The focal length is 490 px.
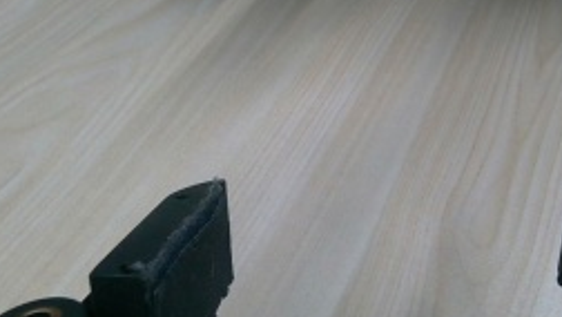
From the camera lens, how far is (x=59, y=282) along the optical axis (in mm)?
157

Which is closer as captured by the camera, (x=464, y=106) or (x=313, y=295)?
(x=313, y=295)

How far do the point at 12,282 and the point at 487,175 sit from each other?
0.161 meters

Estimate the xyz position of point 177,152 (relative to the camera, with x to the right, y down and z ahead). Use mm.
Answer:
(-37, -2, 187)

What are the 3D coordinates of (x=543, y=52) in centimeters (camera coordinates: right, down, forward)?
(12.2, -5.0, 21.2)

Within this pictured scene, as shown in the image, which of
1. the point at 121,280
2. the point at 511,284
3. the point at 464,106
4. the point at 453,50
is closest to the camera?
the point at 121,280

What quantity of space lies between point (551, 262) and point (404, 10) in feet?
0.469

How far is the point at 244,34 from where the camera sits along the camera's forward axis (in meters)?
0.231

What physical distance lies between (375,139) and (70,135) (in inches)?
4.56

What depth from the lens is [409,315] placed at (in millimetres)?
140

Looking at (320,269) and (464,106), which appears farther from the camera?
(464,106)

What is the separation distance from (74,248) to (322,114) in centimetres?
9.9

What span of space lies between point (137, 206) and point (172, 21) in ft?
0.342

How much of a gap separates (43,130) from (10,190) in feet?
0.093

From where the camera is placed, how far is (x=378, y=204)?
6.54 inches

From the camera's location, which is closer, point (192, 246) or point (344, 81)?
point (192, 246)

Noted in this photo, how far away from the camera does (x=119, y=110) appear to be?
0.204 metres

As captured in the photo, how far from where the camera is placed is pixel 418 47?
0.715ft

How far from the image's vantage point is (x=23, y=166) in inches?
7.42

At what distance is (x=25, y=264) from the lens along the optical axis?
0.163 metres

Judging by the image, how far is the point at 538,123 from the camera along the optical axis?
0.184 meters

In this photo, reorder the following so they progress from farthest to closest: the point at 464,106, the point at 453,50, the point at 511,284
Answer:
the point at 453,50
the point at 464,106
the point at 511,284

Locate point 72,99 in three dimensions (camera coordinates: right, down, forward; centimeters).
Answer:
(-8.2, -2.3, 21.0)
